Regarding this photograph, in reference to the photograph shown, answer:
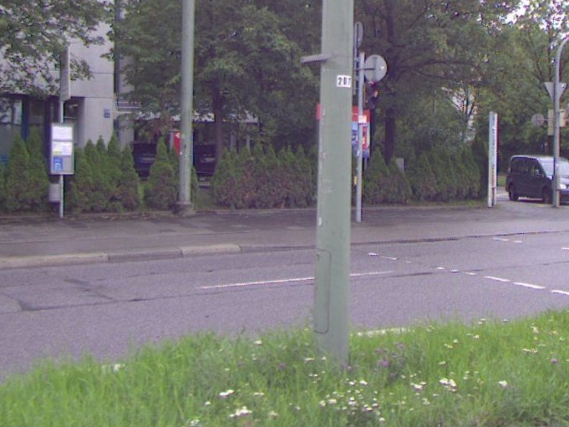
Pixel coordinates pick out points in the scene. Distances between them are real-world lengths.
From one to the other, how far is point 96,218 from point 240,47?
24.0ft

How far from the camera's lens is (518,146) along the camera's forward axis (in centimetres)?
6442

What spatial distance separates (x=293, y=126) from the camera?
25110 mm

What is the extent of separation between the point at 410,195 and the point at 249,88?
18.7 ft

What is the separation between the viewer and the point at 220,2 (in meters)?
20.4

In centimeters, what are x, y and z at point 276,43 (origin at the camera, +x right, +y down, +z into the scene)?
(-20, -389, 1942)

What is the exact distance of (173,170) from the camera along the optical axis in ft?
63.4

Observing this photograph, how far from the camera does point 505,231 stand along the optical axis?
17468 mm

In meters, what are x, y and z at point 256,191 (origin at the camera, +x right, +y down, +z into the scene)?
(-0.70, -0.53, 20.53)

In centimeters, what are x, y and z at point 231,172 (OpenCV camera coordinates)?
(-130, -97, 1996)

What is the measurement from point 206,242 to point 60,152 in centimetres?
516

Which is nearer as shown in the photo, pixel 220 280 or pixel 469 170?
pixel 220 280

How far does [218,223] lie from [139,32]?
5299 mm

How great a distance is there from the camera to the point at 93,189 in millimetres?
18254

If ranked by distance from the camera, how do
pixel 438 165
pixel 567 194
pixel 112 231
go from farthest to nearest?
pixel 567 194 → pixel 438 165 → pixel 112 231

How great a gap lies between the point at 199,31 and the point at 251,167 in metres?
3.56

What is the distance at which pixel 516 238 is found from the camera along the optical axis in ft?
52.2

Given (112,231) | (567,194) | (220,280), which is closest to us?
(220,280)

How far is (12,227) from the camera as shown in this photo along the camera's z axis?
50.8 ft

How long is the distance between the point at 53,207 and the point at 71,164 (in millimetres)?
979

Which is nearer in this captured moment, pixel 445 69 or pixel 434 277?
pixel 434 277

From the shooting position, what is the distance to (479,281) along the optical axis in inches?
399
